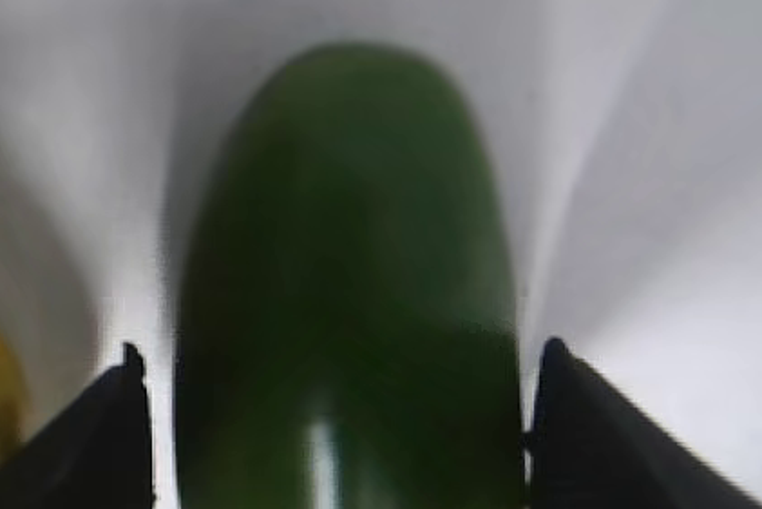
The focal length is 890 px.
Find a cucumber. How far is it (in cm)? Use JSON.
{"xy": [346, 285], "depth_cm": 10.8}
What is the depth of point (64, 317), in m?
0.14
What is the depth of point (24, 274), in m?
0.14
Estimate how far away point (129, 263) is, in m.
0.14
